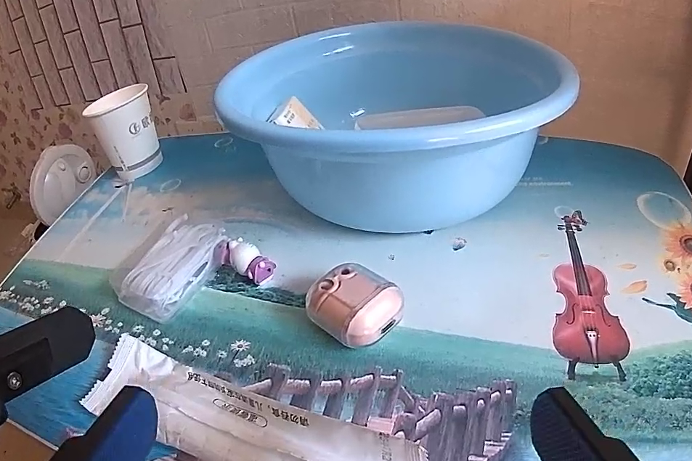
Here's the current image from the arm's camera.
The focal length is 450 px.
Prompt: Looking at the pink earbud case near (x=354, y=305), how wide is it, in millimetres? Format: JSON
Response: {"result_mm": 48}

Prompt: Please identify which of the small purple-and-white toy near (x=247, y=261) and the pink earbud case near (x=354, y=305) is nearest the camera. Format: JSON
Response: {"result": "pink earbud case"}

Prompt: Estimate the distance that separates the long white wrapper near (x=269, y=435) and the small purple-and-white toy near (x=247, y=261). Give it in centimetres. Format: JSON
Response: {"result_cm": 12.1}

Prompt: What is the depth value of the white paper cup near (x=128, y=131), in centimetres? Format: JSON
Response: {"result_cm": 39.0}

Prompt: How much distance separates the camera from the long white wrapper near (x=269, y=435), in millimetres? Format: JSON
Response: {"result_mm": 184}

